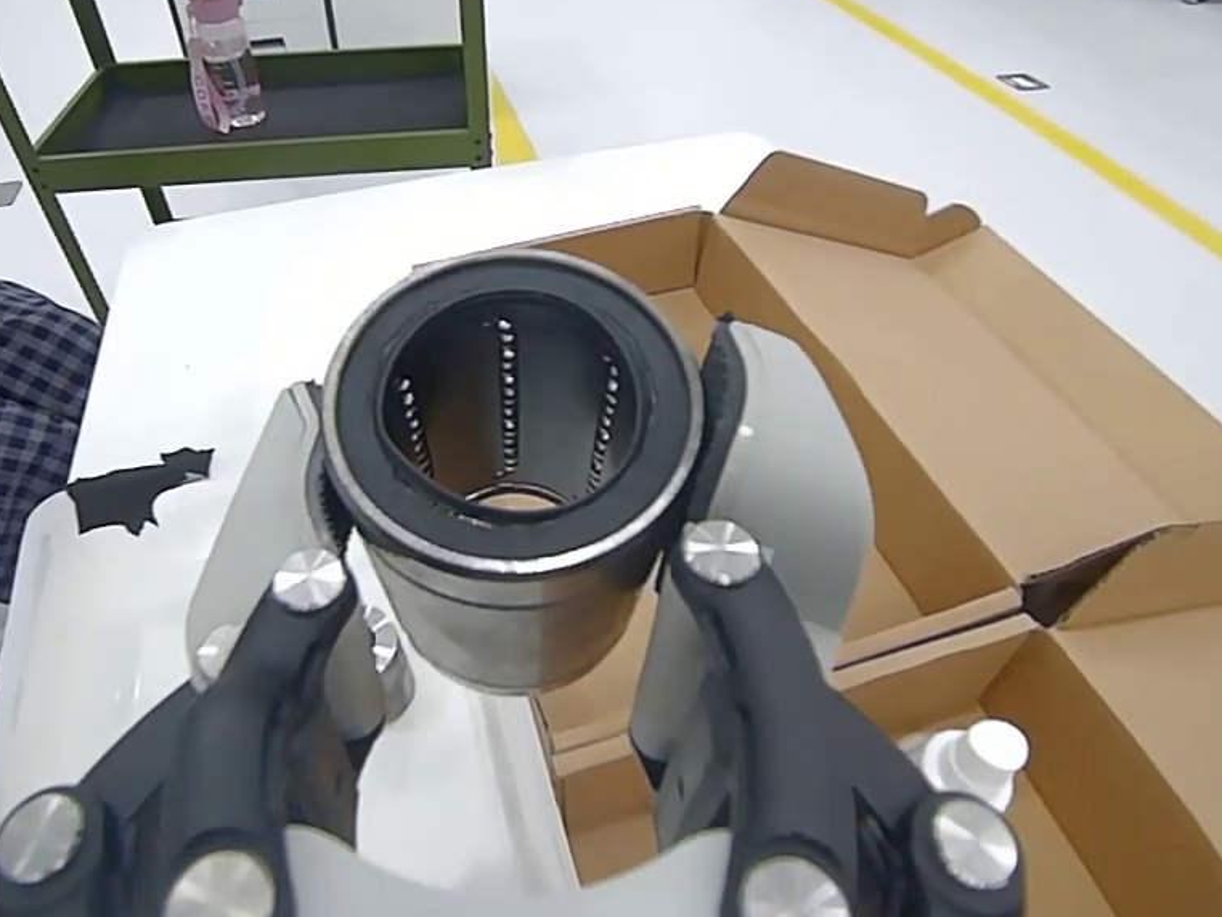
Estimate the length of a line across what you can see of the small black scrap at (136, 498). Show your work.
Physical size ≈ 6.2 cm
Endpoints: (76, 517), (206, 477)
Size in the image = √((206 − 76)² + (517 − 477)²) = 136 px
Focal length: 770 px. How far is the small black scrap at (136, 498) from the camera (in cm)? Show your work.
Distance from the camera = focal length × physical size ÷ size in the image = 770 × 6.2 ÷ 136 = 35.1 cm
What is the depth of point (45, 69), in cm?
233.8
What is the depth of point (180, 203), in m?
1.723
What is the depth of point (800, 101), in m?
2.099
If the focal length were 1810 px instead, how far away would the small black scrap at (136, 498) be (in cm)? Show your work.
Distance from the camera = focal length × physical size ÷ size in the image = 1810 × 6.2 ÷ 136 = 82.5 cm
